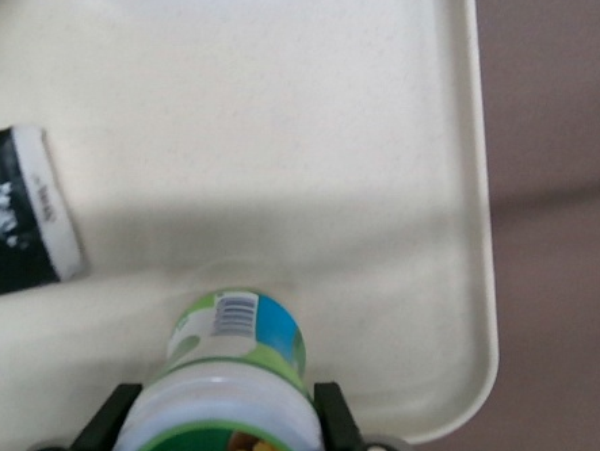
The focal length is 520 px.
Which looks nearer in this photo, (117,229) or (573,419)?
(117,229)

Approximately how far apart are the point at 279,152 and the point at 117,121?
6.0cm

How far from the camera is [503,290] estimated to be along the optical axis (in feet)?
0.680

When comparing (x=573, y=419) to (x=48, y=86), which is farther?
(x=573, y=419)

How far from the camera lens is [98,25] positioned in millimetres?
177

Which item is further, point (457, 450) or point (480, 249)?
point (457, 450)

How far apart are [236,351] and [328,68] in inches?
4.07

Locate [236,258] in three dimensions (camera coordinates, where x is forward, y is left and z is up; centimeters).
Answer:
(19.8, 2.4, -1.2)

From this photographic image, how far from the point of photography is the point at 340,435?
0.117 m

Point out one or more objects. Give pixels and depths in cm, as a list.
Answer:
- green gum (221, 409): 11.5 cm

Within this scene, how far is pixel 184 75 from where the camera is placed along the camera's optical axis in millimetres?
182

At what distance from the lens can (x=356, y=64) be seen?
0.184m

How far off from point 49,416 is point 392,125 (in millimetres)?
180

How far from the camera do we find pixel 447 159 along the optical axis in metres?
0.193

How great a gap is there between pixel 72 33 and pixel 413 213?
0.138m

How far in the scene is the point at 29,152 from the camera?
6.60 inches

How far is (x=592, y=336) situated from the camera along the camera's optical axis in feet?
0.700

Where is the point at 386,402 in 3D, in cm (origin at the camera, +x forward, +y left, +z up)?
(21.3, -3.5, -7.1)
